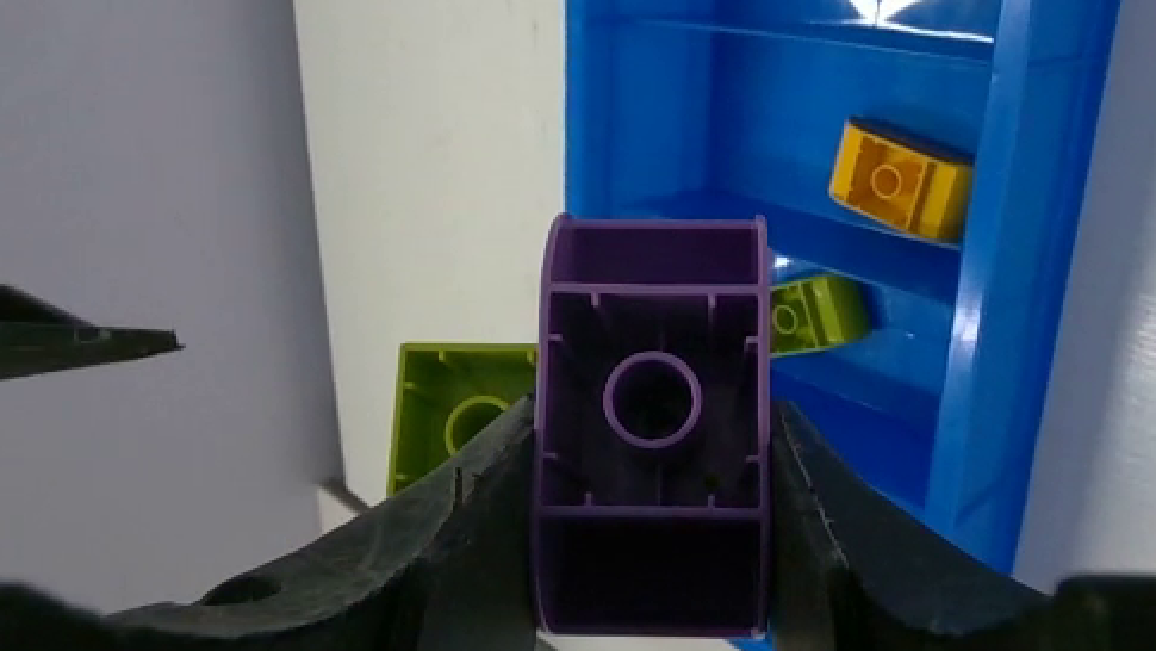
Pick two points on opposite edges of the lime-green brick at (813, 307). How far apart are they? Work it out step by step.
Physical size: about 3.0 cm
Edges: (806, 280), (824, 347)
Apparent size = sqrt((824 - 806)^2 + (347 - 280)^2) = 69 px
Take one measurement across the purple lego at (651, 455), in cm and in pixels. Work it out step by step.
Physical size: about 5.8 cm
Edges: (649, 632), (654, 222)
Apparent size = sqrt((654 - 649)^2 + (632 - 222)^2) = 410 px
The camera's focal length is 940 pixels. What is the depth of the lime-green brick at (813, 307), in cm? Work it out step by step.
Distance from the camera = focal length * physical size / apparent size = 940 * 3.0 / 69 = 40.9 cm
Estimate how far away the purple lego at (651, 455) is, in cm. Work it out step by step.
Distance from the camera = focal length * physical size / apparent size = 940 * 5.8 / 410 = 13.3 cm
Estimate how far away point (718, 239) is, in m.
0.14
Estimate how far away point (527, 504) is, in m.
0.12
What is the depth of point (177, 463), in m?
0.80
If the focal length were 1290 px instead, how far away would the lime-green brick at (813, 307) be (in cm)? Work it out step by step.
Distance from the camera = focal length * physical size / apparent size = 1290 * 3.0 / 69 = 56.1 cm
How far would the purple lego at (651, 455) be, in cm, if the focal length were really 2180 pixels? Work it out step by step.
Distance from the camera = focal length * physical size / apparent size = 2180 * 5.8 / 410 = 30.8 cm
